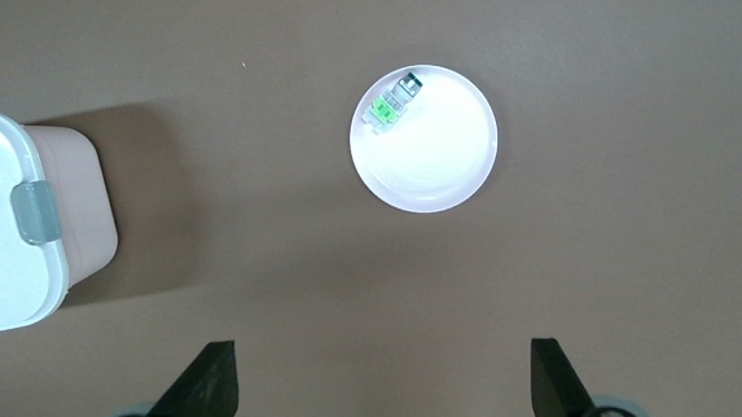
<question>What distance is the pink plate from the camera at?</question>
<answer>64.4 centimeters</answer>
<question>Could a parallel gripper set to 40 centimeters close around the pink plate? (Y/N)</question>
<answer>Y</answer>
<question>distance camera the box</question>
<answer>51.9 centimeters</answer>
